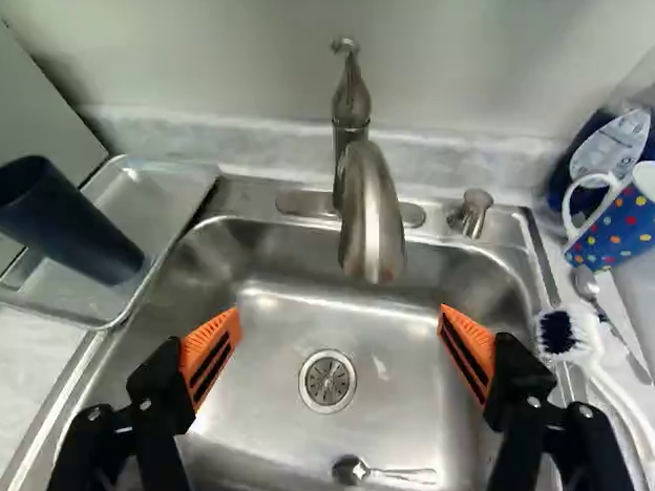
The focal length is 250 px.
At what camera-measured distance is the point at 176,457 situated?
0.279 ft

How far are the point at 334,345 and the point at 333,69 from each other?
0.482 metres

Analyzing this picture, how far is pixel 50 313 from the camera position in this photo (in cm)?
35.4

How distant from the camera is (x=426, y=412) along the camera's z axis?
0.431 meters

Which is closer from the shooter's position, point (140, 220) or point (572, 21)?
point (572, 21)

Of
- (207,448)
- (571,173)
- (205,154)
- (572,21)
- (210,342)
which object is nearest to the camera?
(210,342)

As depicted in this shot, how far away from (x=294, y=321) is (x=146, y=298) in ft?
0.888

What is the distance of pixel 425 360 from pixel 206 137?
1.959 feet

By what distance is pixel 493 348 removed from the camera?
11.9 centimetres

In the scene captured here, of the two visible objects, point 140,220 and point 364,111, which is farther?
point 140,220

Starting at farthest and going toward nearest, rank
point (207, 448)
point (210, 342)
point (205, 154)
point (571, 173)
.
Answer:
point (205, 154) > point (207, 448) > point (571, 173) > point (210, 342)

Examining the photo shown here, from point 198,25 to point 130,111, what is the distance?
0.230m

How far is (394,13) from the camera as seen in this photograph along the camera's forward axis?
0.998 feet

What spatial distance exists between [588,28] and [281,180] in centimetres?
46.5

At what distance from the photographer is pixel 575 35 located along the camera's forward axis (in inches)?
10.93

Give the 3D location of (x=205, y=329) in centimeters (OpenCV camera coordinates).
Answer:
(-7.1, 4.9, 14.7)

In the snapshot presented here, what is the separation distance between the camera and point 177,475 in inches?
3.13

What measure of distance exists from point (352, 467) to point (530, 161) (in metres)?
0.575

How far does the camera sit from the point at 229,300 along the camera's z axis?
544 mm

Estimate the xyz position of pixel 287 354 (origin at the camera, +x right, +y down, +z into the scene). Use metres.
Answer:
(-0.082, 0.222, 0.506)

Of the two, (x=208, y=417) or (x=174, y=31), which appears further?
(x=208, y=417)

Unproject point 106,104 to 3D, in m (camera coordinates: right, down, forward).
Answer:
(-0.419, -0.268, 0.491)

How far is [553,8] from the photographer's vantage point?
0.265 meters
